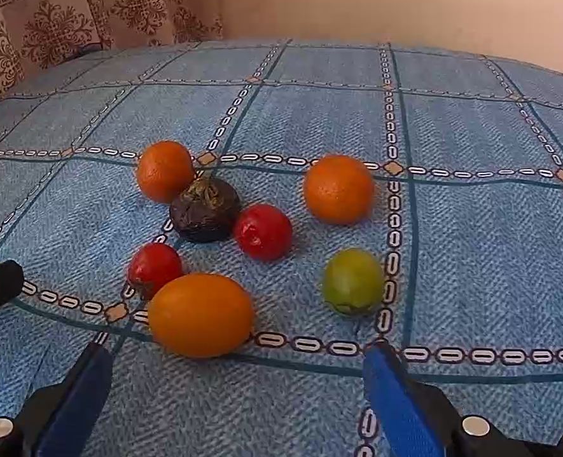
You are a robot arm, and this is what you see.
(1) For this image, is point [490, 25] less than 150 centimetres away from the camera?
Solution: yes
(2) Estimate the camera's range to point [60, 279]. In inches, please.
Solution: In this image, the depth of point [60, 279] is roughly 7.7 inches.
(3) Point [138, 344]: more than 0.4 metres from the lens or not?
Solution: no
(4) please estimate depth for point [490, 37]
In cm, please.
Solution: The z-distance from the camera to point [490, 37] is 86.2 centimetres.
